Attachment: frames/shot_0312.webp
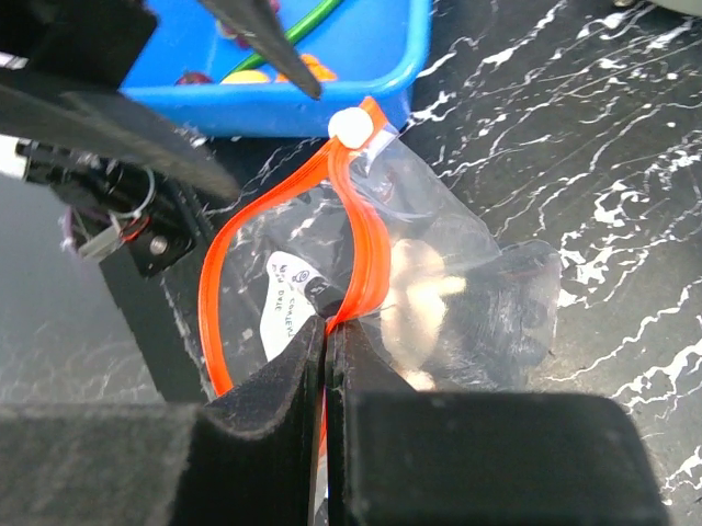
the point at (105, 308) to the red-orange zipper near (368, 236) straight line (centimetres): 49.0
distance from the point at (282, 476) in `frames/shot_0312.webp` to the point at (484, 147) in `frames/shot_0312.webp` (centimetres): 43.3
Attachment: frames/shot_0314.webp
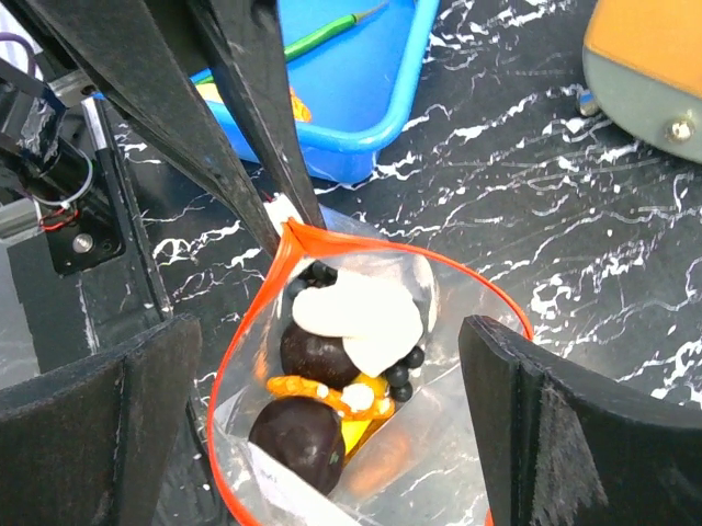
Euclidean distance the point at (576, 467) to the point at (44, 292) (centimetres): 51.1
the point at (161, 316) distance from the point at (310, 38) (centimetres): 33.0
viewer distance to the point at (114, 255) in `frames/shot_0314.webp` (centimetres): 46.6
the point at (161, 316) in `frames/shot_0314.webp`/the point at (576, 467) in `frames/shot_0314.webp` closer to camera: point at (576, 467) in `frames/shot_0314.webp`
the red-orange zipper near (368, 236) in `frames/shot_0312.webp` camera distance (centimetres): 11.5
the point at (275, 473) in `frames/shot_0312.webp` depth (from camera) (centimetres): 6.4
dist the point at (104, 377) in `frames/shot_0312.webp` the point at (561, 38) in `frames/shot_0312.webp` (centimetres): 57.7
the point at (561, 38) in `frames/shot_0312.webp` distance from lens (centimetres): 46.2
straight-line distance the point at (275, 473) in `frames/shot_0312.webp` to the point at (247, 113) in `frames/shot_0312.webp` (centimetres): 41.4
